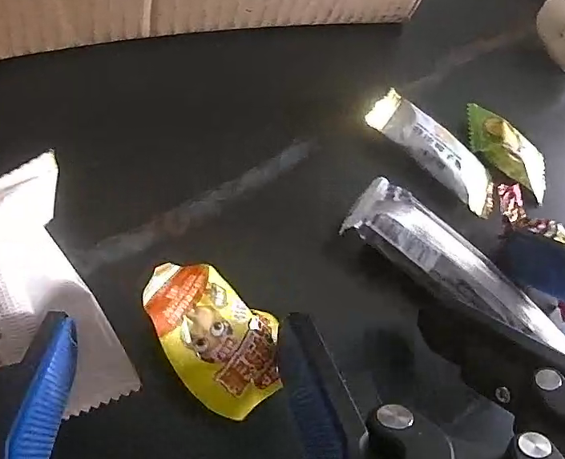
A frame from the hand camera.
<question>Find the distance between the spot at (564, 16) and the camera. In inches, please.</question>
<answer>9.0 in</answer>
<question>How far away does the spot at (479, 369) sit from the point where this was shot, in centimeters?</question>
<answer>12.3 cm</answer>
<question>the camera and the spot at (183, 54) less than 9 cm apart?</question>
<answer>No</answer>
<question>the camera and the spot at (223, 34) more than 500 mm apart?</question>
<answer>No</answer>
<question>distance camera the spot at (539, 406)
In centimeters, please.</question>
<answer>9.9 cm</answer>
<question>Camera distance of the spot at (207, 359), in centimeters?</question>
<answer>11.9 cm</answer>
